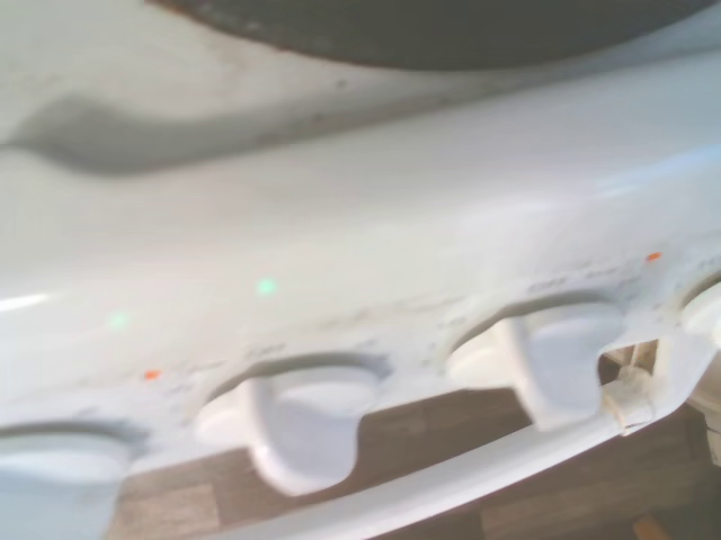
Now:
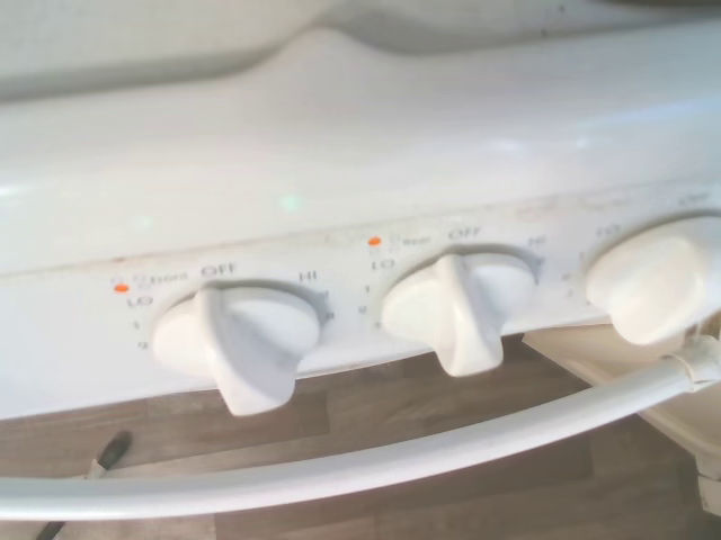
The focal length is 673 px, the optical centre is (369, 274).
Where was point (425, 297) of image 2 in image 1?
[232, 421]
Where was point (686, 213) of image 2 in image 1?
[544, 299]
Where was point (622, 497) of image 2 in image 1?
[627, 457]
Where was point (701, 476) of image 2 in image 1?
[709, 430]
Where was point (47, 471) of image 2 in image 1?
hidden
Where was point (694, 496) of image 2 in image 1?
[702, 452]
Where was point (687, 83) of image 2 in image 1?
[491, 181]
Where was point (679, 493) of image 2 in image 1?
[687, 450]
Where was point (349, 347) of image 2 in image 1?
[193, 445]
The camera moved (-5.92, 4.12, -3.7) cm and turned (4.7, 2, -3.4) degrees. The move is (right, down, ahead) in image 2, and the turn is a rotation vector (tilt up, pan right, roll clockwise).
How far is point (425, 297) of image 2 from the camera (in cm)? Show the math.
In image 1: (232, 421)
Lens distortion: small
With the camera's turn undone = (232, 421) rotated by (-4.7, -2, 3.4) degrees = (194, 472)
Parallax in x = 194 - 425 = -231 px
Pixels from centre = 194 - 369 = -175 px
Depth = (focal length * move right - pixels from centre * move ahead) / parallax = (673 * (-5.92) - (-175) * (-3.7)) / (-231) = (-3984.16 - 647.5) / (-231) = -4631.66 / (-231) = 20.1 cm
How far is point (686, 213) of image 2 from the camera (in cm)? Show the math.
In image 1: (544, 299)
Lens distortion: small
With the camera's turn undone = (544, 299) rotated by (-4.7, -2, 3.4) degrees = (517, 364)
Parallax in x = 517 - 686 = -169 px
Pixels from centre = 517 - 369 = 148 px
Depth = (focal length * move right - pixels from centre * move ahead) / parallax = (673 * (-5.92) - 148 * (-3.7)) / (-169) = (-3984.16 - (-547.6)) / (-169) = -3436.56 / (-169) = 20.3 cm
